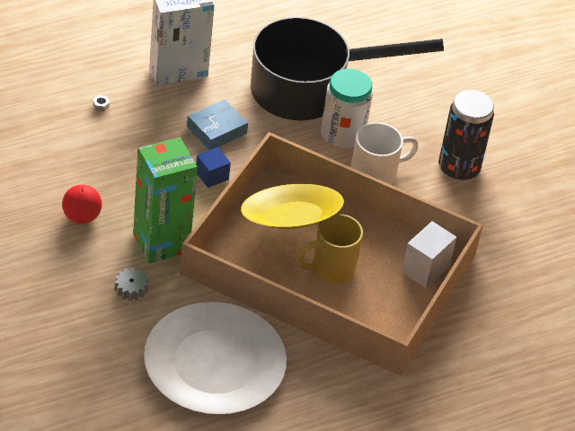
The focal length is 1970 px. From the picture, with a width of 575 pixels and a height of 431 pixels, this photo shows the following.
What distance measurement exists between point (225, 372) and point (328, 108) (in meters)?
0.558

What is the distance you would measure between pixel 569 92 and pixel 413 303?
612 millimetres

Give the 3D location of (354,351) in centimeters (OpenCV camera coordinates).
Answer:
(10.6, 21.6, 312.3)

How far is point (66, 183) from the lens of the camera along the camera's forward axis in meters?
3.319

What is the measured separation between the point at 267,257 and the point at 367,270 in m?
0.168

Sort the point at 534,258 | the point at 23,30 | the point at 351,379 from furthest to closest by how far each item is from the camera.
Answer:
the point at 23,30, the point at 534,258, the point at 351,379

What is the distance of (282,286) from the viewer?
311.1 cm

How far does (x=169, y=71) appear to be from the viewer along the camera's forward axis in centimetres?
348.3

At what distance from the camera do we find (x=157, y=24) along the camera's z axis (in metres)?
3.405

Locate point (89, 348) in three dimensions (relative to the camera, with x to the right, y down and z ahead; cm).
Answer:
(-31.1, 20.9, 308.5)

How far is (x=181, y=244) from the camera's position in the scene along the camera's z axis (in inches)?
126.57

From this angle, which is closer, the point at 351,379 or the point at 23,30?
the point at 351,379

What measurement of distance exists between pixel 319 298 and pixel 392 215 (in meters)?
0.223

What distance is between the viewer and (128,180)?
3.337 meters

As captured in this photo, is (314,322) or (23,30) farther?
(23,30)

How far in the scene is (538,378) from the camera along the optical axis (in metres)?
3.131

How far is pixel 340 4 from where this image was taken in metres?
3.695
